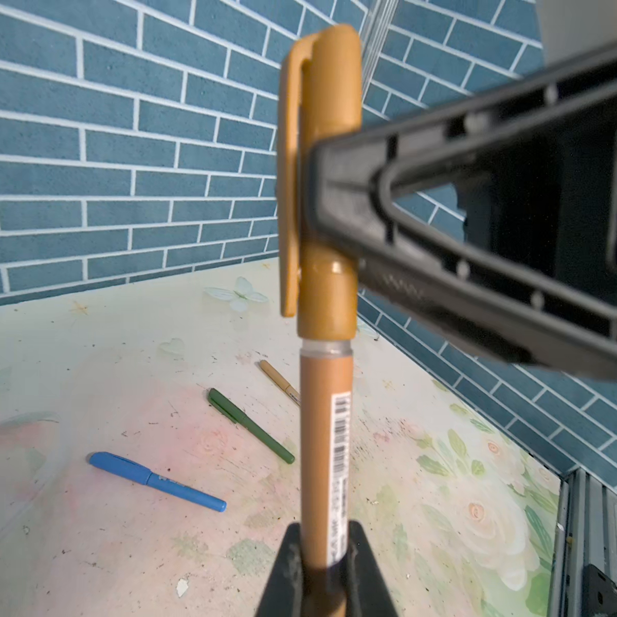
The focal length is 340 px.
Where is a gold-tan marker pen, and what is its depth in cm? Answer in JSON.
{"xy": [325, 454], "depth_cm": 7.1}
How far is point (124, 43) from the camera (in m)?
0.385
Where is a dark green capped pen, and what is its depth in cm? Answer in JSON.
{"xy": [250, 424], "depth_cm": 44.0}
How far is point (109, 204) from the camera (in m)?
0.474
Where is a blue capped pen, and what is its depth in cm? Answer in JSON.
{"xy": [156, 478], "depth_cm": 34.8}
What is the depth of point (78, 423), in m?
0.370
